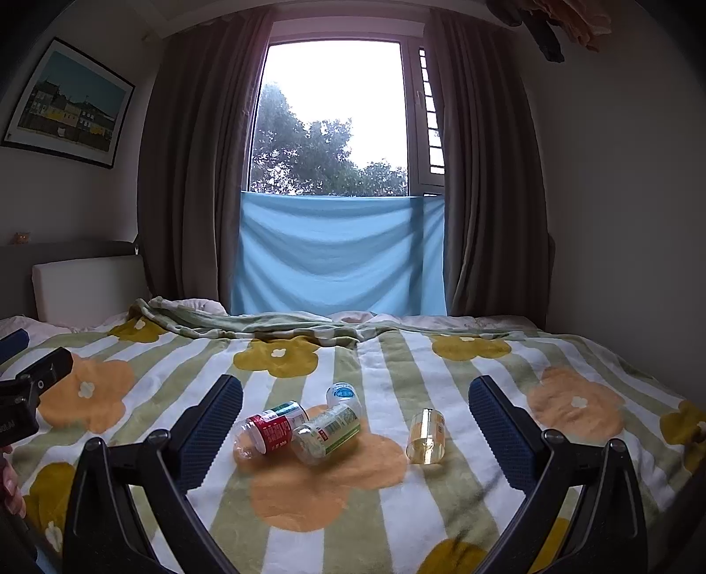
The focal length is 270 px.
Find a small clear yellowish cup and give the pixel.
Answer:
(427, 437)

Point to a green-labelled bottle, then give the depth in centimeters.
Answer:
(329, 435), 39.6 centimeters

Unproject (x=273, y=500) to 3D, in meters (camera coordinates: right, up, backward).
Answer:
(-0.113, -0.279, -0.291)

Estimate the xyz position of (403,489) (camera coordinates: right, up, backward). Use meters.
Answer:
(0.071, -0.276, -0.324)

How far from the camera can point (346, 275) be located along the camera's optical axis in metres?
1.37

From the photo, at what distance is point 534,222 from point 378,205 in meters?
0.85

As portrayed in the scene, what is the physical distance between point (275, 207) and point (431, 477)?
126.6 cm

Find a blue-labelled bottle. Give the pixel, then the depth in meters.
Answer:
(342, 395), 0.499 meters

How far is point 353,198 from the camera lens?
1.31 m

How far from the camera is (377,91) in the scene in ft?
4.08

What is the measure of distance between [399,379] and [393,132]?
4.332 feet

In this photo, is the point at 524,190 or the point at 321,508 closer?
the point at 321,508

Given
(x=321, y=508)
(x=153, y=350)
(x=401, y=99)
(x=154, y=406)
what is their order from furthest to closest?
(x=401, y=99) → (x=153, y=350) → (x=154, y=406) → (x=321, y=508)

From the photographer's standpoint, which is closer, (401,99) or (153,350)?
(153,350)

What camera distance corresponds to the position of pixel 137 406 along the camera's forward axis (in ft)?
1.32

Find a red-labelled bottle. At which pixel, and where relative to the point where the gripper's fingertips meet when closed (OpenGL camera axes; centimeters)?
[269, 432], offset (-12.9, -16.3, -23.5)

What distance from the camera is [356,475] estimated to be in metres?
0.36

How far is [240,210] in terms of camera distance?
120.7 cm

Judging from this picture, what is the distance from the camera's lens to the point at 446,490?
0.31 m

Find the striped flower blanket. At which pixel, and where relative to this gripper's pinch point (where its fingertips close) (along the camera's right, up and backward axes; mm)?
(397, 507), offset (58, -245, -159)

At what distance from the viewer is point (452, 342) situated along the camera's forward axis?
0.79 m

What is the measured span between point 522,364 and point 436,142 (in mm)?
1259
